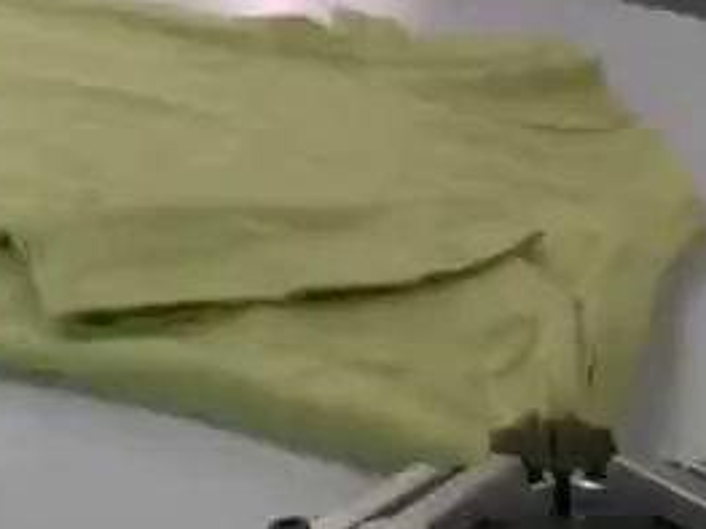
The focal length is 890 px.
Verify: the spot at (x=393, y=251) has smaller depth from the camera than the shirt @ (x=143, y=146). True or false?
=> true
